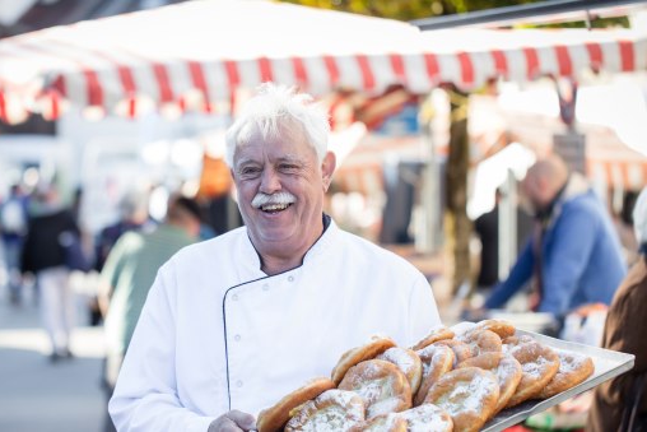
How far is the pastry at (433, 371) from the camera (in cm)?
261.7
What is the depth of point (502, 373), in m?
2.602
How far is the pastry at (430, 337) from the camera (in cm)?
278.5
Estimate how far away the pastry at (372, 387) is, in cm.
255.1
